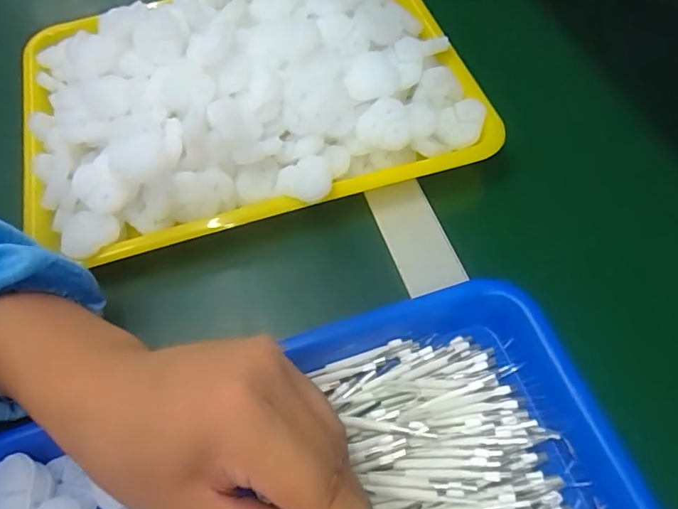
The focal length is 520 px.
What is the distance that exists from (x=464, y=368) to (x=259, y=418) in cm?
15.0

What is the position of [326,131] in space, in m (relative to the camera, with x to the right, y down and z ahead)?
(-0.009, -0.085, 0.353)

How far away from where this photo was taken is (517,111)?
56.94 inches

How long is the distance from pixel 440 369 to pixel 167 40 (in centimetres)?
29.2

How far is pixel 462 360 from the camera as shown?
30.5cm

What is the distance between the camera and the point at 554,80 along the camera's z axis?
130.6cm

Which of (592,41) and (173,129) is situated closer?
(173,129)

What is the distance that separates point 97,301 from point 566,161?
53.38 inches

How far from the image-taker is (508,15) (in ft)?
3.970

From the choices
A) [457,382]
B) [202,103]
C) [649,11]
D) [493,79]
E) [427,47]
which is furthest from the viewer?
[493,79]

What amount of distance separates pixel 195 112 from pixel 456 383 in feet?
0.776

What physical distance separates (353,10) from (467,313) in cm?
23.8

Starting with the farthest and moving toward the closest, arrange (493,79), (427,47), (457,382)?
(493,79), (427,47), (457,382)

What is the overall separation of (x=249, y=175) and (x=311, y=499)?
222mm

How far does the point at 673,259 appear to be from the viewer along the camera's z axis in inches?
52.82

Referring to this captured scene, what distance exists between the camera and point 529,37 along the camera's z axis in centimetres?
124.0

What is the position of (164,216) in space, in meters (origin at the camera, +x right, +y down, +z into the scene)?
(-0.117, -0.026, 0.339)

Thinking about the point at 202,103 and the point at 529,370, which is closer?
the point at 529,370

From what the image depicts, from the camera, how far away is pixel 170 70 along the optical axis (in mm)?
351

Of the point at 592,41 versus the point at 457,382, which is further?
the point at 592,41

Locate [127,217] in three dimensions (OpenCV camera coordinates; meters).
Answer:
(-0.143, -0.025, 0.340)

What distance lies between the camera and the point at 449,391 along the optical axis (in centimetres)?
28.7

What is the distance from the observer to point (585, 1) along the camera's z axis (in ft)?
3.677
